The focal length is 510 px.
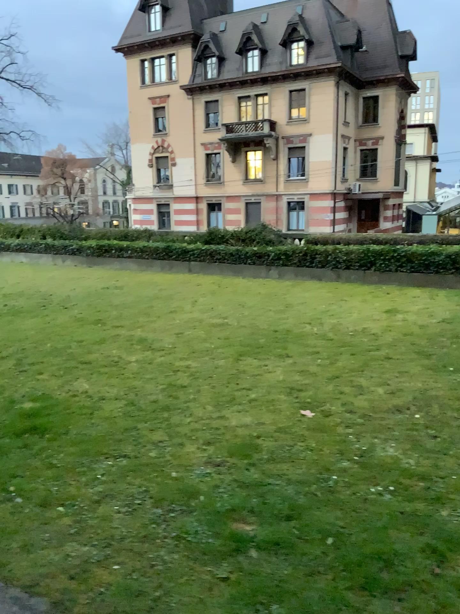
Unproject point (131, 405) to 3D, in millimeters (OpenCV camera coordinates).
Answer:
(-750, 809, 3932)

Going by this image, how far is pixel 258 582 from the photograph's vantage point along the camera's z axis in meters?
2.07

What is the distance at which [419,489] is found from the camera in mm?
2703

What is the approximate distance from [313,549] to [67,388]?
8.78 ft

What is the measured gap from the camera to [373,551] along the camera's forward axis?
2.22 metres

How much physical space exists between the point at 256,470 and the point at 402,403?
1.46 meters

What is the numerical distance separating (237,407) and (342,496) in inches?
52.0

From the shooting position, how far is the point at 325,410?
3.74 metres

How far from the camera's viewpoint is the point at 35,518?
2.54 meters

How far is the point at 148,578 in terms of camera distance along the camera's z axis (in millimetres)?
2107

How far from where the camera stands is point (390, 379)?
4328 millimetres

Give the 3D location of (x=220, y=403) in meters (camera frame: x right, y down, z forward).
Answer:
(-0.07, 0.79, 3.95)

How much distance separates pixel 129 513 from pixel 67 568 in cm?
44

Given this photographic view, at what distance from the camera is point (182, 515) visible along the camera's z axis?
2.54 m

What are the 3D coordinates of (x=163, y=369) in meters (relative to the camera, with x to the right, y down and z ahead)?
(-0.61, 0.64, 4.70)

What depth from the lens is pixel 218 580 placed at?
82.4 inches
